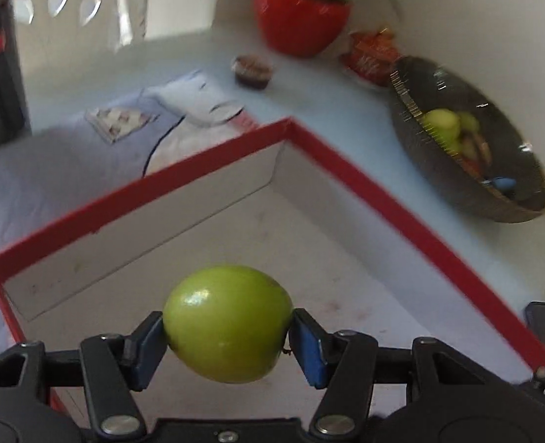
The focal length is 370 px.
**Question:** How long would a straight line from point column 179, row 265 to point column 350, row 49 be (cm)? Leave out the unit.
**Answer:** 45.9

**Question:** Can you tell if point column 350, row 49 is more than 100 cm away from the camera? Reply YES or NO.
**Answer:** NO

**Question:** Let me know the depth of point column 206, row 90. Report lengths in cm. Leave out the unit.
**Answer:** 33.7

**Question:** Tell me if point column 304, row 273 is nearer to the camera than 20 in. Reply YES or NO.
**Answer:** YES

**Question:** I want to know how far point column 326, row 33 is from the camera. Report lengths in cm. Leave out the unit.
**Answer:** 51.7

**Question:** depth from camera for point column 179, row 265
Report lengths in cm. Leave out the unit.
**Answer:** 23.2

